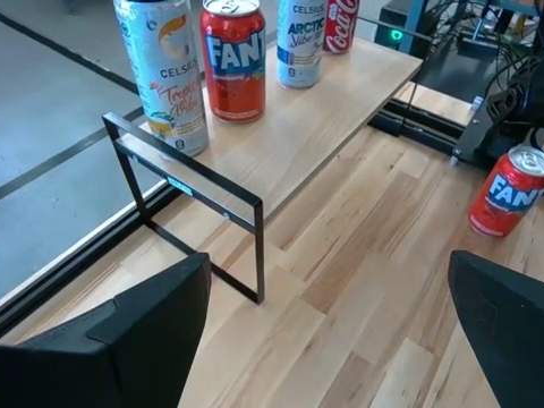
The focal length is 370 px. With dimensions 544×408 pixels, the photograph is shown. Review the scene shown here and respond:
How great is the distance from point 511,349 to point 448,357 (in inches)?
14.94

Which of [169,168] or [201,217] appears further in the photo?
[201,217]

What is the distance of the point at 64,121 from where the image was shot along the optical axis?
84.31 inches

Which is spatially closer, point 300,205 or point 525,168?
point 525,168

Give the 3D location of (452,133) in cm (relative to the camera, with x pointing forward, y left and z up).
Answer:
(64.3, -32.8, 12.9)

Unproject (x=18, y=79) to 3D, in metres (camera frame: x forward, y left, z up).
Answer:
(2.413, 1.590, 0.782)

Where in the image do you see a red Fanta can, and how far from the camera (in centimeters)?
(232, 61), 36.7 centimeters

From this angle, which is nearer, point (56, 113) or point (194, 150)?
point (194, 150)

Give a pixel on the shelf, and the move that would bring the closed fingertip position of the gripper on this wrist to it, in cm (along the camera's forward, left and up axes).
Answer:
(317, 126), offset (32.3, -3.7, 11.1)

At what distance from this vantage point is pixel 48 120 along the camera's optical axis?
2147mm

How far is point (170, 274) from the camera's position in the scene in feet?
0.30

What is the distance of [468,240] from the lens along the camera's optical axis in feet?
1.65

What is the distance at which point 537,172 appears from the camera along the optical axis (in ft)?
1.37

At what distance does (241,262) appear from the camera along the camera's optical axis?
1.578 feet

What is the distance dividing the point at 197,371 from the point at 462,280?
35.9cm

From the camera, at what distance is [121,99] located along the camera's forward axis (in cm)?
229.9

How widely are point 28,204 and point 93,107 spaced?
30.06 inches

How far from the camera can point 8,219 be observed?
1680 mm

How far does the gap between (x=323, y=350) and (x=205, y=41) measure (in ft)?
1.14
